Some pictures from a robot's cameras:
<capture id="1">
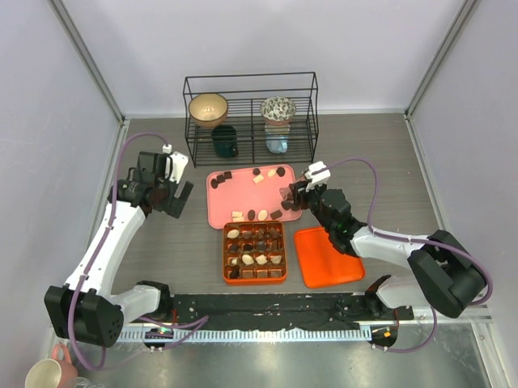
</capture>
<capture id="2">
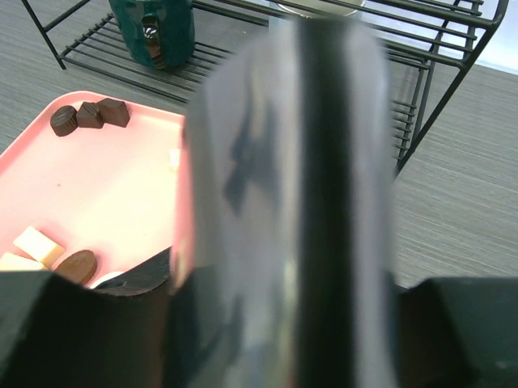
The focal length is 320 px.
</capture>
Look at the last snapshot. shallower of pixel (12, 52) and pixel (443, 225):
pixel (443, 225)
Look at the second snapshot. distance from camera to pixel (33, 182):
31.0 cm
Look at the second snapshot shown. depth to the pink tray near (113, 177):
31.4 cm
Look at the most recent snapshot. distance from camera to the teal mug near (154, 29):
31.0 cm
